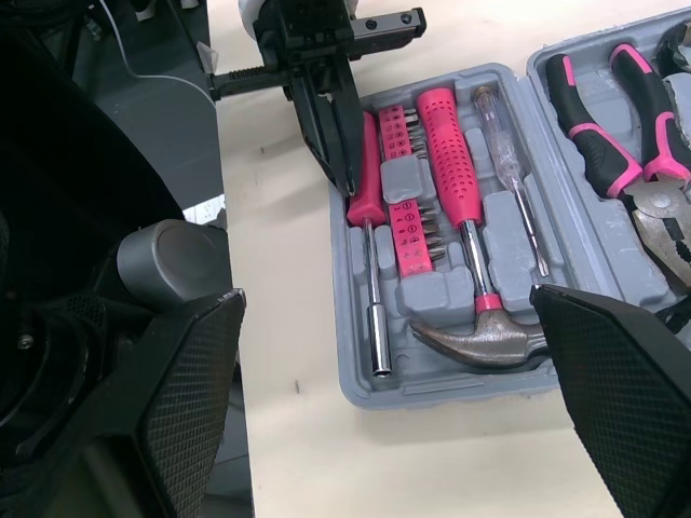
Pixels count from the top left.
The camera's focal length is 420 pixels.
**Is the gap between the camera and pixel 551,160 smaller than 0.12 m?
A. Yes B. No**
B.

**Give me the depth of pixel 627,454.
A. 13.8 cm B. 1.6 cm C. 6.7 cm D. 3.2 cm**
C.

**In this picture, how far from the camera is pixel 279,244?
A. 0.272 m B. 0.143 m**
A.

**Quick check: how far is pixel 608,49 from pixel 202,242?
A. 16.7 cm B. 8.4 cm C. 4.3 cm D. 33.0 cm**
D.

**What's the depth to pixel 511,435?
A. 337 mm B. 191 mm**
B.

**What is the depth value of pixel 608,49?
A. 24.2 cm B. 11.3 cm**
A.

